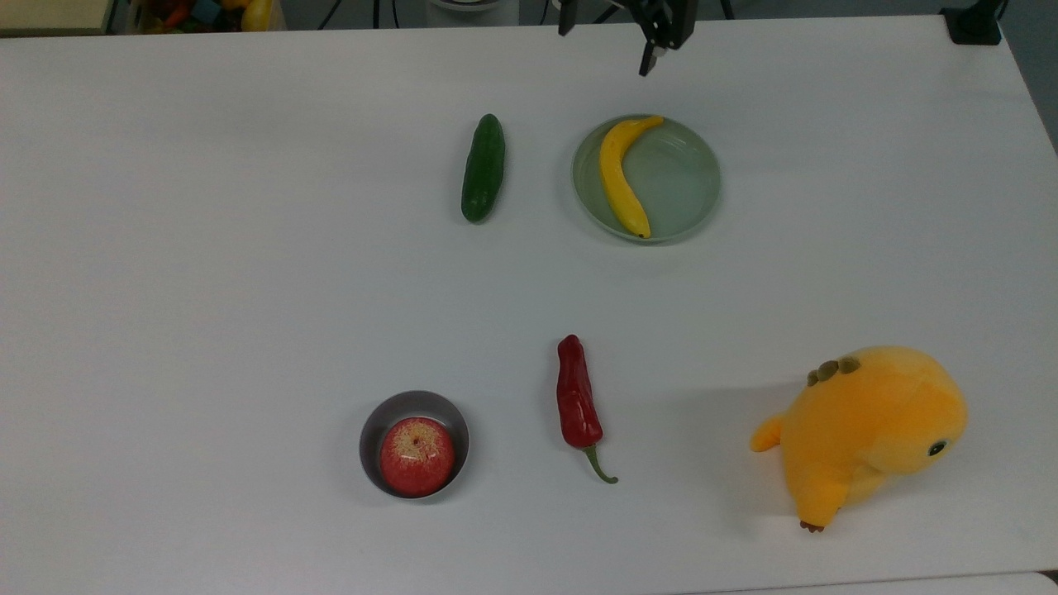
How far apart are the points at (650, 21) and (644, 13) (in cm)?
1.0
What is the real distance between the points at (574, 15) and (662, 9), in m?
0.098
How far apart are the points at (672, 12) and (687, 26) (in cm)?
3.0
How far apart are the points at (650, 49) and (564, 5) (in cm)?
9.3
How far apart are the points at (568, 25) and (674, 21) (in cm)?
12.5
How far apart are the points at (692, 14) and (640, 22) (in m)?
0.045
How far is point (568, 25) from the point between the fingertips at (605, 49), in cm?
4.3
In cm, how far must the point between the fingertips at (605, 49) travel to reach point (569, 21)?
4.4
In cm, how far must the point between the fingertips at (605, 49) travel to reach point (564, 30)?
4.4
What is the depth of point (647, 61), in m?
0.686
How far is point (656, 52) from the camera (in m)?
0.676
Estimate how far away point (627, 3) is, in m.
0.645
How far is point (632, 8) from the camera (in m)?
0.645
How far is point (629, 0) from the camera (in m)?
0.641
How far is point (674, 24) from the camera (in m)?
0.637
